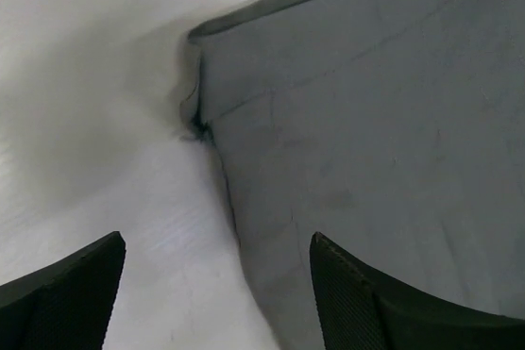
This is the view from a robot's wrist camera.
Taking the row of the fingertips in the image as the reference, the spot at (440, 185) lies above it.
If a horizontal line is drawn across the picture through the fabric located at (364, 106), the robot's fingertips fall below it.
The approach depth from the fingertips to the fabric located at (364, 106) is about 118 millimetres.
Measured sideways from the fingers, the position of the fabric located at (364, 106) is 94 millimetres right.
